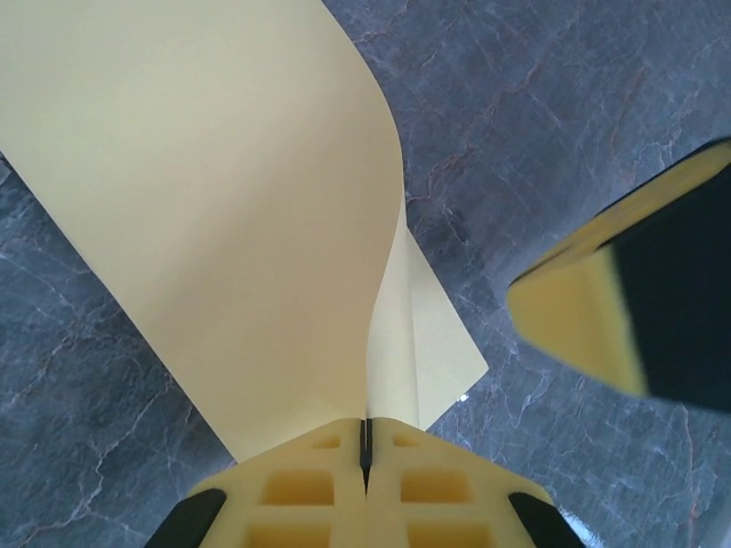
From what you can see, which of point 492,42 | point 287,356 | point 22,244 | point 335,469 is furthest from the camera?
point 492,42

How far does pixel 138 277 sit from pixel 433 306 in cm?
9.7

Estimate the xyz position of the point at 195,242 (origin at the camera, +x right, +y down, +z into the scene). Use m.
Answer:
(-0.048, -0.009, 0.130)

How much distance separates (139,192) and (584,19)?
0.217 m

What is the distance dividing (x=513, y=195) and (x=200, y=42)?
0.420 feet

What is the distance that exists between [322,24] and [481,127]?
0.238 ft

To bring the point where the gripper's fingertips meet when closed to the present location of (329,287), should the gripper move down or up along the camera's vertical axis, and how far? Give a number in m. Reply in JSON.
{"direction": "up", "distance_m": 0.031}

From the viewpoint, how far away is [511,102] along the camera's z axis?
189 mm

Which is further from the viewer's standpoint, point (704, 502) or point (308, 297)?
point (704, 502)

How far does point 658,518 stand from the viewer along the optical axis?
20.5cm

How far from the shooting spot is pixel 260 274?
0.137 meters

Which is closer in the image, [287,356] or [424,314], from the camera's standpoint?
[287,356]

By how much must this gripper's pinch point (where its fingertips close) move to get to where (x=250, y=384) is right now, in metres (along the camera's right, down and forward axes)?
(-0.034, -0.002, 0.040)

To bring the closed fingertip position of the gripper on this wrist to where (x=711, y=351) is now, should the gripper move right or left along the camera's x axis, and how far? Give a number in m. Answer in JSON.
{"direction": "right", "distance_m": 0.070}

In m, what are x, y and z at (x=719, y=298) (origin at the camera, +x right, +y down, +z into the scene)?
(0.070, 0.005, 0.087)

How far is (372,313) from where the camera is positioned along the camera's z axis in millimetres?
153

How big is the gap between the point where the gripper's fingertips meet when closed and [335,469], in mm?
25

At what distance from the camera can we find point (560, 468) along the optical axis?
0.182 meters

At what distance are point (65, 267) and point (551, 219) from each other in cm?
17.8

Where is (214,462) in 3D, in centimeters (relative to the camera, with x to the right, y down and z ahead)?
(-4.1, 5.3, 12.7)

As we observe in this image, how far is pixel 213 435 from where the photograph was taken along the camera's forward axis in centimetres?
12.8

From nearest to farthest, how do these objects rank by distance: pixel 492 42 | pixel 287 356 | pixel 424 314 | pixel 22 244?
1. pixel 22 244
2. pixel 287 356
3. pixel 424 314
4. pixel 492 42

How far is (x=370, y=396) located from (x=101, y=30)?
0.135 metres

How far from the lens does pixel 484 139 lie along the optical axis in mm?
181

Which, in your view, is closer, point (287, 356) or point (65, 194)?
point (65, 194)

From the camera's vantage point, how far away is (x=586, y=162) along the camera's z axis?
0.206m

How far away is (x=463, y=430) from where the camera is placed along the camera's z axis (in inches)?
6.45
